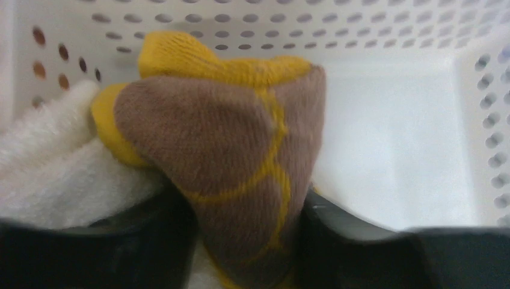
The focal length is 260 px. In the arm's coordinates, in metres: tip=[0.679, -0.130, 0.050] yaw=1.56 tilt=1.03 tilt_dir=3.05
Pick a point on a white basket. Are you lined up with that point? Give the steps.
White basket: pixel (413, 55)
Going straight down, the gripper lands at: (243, 176)
Offset right in the image: about 0.122 m
Offset up in the image: about 0.087 m
Image right, in the arm's axes = (cos(yaw), sin(yaw)) = (cos(1.56), sin(1.56)) = (0.011, 1.000)
Image up, in the arm's axes = (-sin(yaw), cos(yaw)) = (-1.000, 0.011)
Move = offset right * image right + offset up * image up = 0.122 * (0.011, 1.000) + 0.087 * (-1.000, 0.011) = (-0.086, 0.123) m
Target = tip + move = (0.679, -0.130) + (-0.086, 0.123) = (0.593, -0.007) m
Length of the move = sqrt((-0.086)^2 + 0.123^2) = 0.150 m
Lined up (within 0.02 m)? 0.150 >= 0.02, so no
